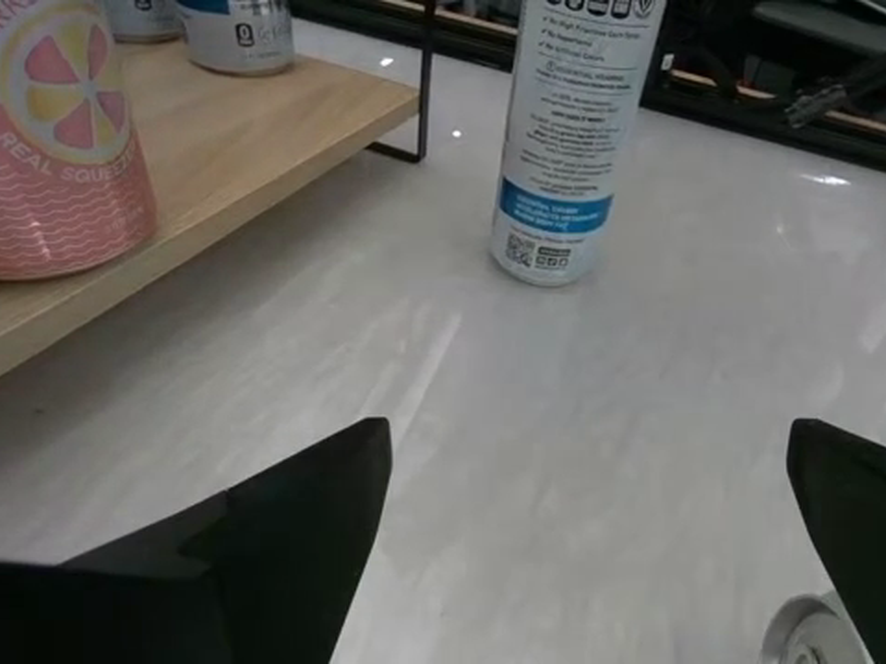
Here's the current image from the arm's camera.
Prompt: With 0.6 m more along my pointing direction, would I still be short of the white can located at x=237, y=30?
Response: nope

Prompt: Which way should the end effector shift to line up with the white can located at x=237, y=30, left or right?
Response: Confirmed: left.

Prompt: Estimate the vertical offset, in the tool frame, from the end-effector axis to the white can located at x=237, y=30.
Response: Shift 0.101 m up.

